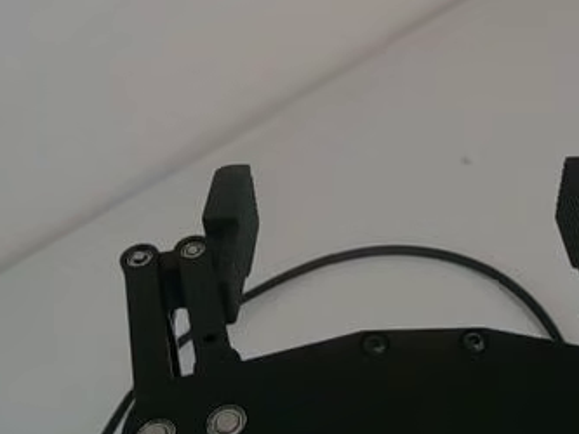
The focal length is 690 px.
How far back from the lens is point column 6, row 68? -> About 41.3 centimetres
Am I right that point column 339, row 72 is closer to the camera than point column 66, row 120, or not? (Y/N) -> N
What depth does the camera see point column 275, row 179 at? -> About 45.4 centimetres
